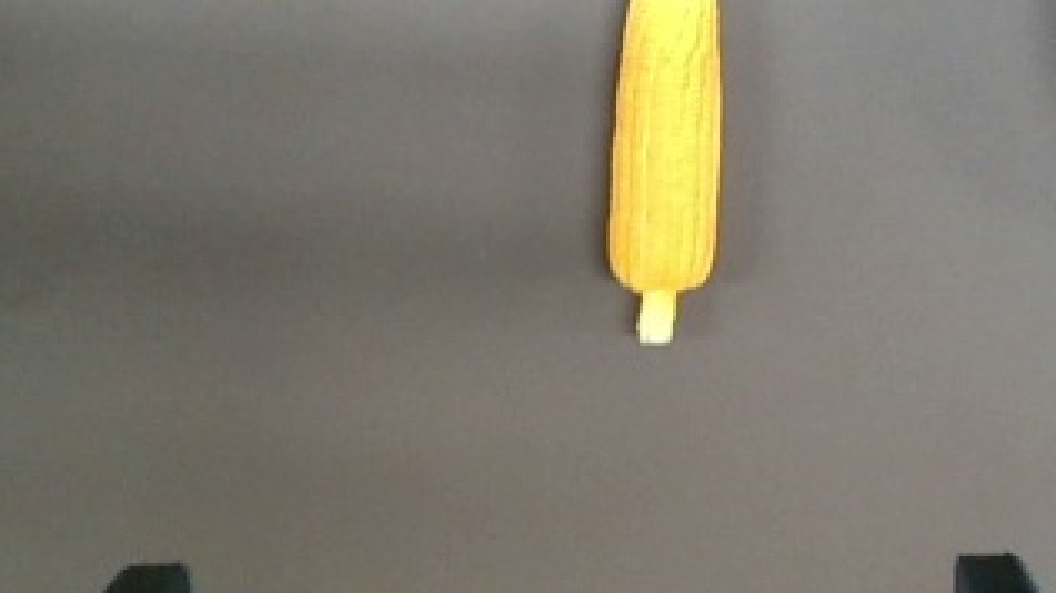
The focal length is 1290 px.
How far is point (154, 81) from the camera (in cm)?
62.2
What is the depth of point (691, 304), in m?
0.631
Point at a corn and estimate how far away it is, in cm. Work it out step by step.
Pixel: (667, 128)
Endpoints: (617, 121), (721, 125)
Apparent size = sqrt((721 - 617)^2 + (125 - 121)^2) = 104 px
Physical size ≈ 4.6 cm
Distance = focal length * physical size / apparent size = 1290 * 4.6 / 104 = 57.1 cm
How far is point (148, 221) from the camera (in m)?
0.634
